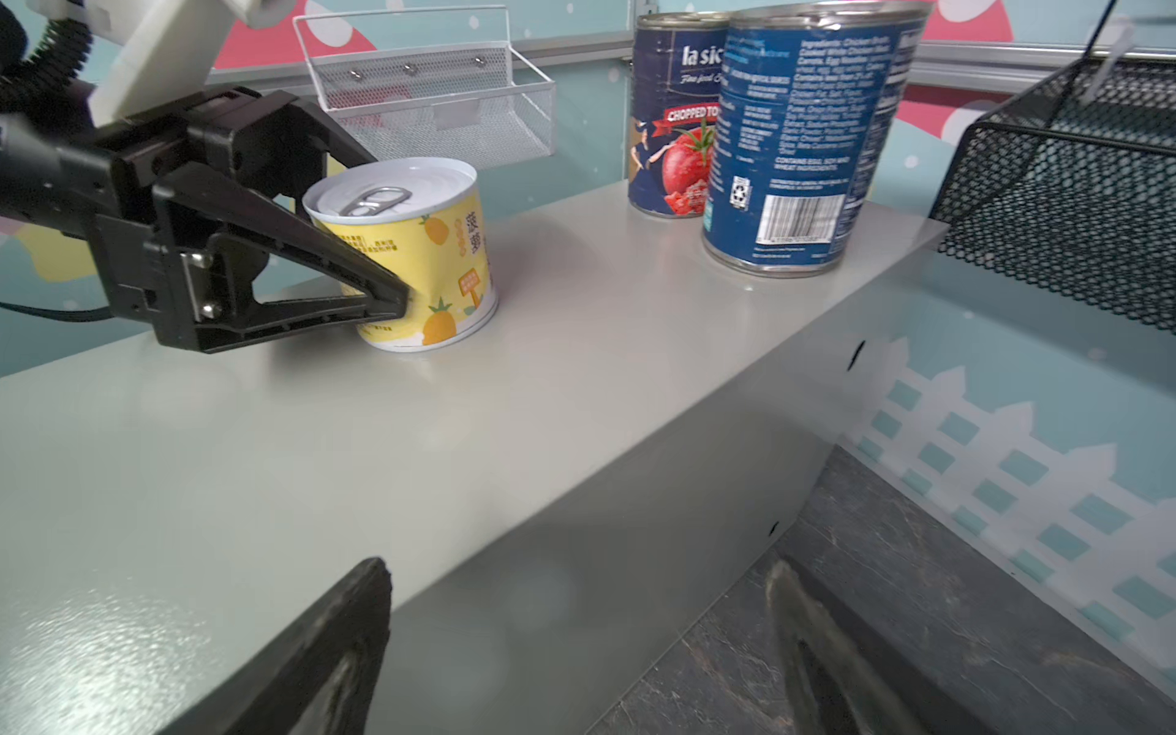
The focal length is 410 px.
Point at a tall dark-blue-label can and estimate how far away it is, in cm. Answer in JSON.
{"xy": [814, 59], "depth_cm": 17.2}
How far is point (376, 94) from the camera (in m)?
0.520
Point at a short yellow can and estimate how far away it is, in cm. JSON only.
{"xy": [402, 207], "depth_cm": 16.6}
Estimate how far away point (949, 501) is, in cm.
51.2
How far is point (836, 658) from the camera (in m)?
0.068
